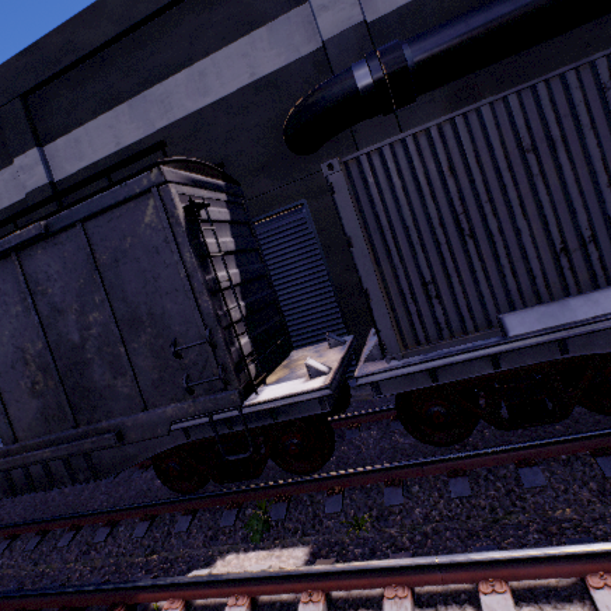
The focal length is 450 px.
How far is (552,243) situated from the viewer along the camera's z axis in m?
5.32

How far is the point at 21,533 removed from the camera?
7674 millimetres

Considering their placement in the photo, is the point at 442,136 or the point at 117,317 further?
the point at 117,317

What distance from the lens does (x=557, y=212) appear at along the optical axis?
17.3ft

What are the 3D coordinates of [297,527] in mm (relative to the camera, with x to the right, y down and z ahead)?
(-133, 2801, 5756)

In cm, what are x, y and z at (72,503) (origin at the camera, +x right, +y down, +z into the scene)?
(-466, 393, 851)

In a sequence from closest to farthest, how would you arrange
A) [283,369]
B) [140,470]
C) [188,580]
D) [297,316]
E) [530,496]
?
1. [188,580]
2. [530,496]
3. [283,369]
4. [140,470]
5. [297,316]

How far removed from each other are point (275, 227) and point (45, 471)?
282 inches

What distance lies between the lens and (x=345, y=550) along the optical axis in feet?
16.7

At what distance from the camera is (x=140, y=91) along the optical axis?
1094cm

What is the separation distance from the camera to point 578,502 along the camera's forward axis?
4.89 meters

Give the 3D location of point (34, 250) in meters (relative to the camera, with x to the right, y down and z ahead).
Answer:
(-4.14, -0.84, 6.38)

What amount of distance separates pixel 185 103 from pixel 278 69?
7.99 feet

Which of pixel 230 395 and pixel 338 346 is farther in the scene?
pixel 338 346

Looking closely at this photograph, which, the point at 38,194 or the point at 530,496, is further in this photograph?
the point at 38,194

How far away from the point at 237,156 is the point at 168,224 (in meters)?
5.53

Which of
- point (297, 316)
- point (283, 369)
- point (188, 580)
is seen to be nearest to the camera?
point (188, 580)

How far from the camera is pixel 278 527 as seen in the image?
5862 mm

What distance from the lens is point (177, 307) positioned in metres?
6.02

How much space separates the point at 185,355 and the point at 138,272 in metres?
1.34

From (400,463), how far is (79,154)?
1115 cm

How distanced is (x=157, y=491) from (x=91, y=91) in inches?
397

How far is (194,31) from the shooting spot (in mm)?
10430
